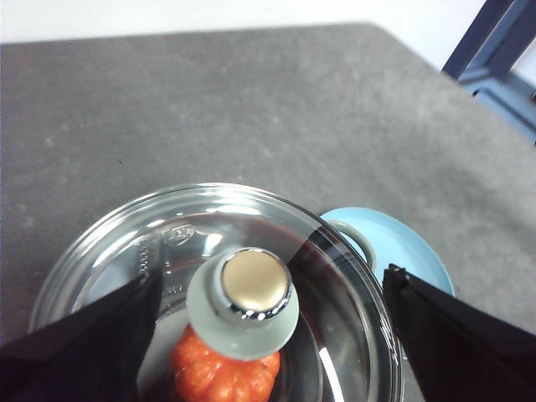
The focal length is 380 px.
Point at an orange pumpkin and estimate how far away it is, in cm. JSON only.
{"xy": [225, 373], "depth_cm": 24.9}
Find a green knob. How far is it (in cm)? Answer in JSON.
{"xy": [243, 301], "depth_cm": 20.9}
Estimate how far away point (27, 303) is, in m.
0.354
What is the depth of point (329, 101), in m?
0.723
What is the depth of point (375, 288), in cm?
31.0
